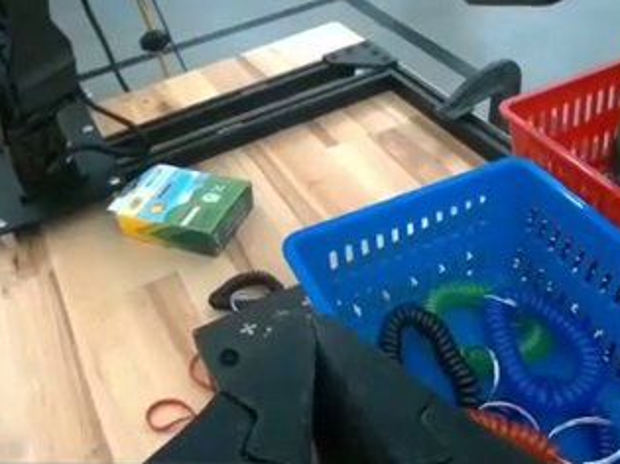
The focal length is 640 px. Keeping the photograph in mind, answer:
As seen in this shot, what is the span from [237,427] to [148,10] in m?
1.300

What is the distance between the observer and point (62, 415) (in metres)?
0.422

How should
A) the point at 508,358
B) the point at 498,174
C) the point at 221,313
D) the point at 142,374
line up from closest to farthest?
1. the point at 508,358
2. the point at 498,174
3. the point at 142,374
4. the point at 221,313

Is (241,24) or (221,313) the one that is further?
(241,24)

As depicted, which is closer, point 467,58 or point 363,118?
point 363,118

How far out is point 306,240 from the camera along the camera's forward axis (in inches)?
9.86

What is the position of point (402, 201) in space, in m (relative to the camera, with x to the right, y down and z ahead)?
(0.037, -0.012, 0.261)

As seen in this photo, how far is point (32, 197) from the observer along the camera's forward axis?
0.570 m

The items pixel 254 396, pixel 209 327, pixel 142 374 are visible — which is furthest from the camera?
pixel 142 374

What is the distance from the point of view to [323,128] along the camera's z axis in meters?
0.651

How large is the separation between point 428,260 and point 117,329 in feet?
0.938

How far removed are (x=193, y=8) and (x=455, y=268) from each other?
2999 millimetres

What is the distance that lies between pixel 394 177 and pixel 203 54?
2.250 meters

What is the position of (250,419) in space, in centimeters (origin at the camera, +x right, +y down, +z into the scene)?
(-0.6, 2.0, 6.8)

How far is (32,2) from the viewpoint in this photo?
460 mm

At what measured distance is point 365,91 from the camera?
682mm

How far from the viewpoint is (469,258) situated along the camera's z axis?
0.289m

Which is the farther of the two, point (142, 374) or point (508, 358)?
point (142, 374)

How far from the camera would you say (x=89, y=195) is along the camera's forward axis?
1.874ft

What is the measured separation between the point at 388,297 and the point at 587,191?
9.3 cm

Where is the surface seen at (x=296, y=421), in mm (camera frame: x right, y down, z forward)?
(-2, 20, 68)

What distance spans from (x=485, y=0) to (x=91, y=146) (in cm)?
46.3

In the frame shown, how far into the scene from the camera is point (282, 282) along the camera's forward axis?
500 mm
